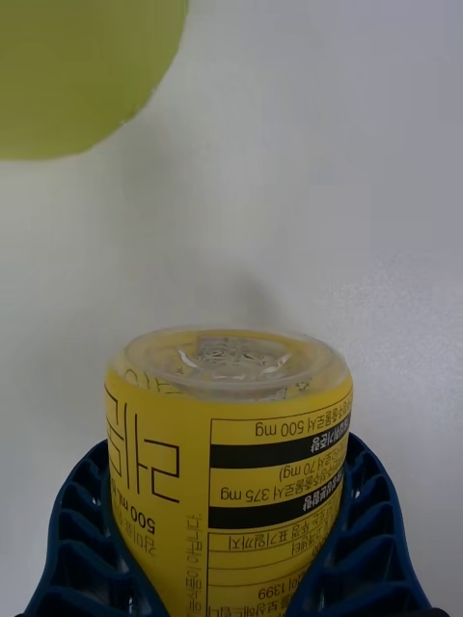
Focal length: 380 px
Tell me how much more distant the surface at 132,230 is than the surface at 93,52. 5.7 cm
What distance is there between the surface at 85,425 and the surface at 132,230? 10.3 cm
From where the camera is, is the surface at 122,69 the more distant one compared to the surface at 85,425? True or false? false
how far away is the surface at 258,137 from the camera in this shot 18.0 cm
